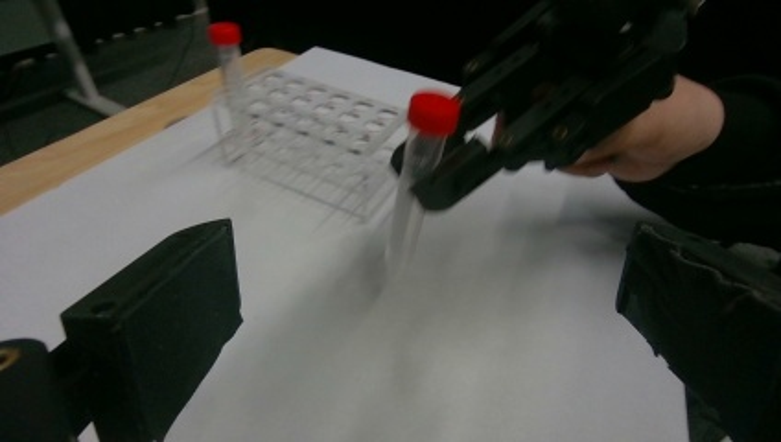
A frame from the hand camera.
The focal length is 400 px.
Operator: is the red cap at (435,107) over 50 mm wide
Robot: no
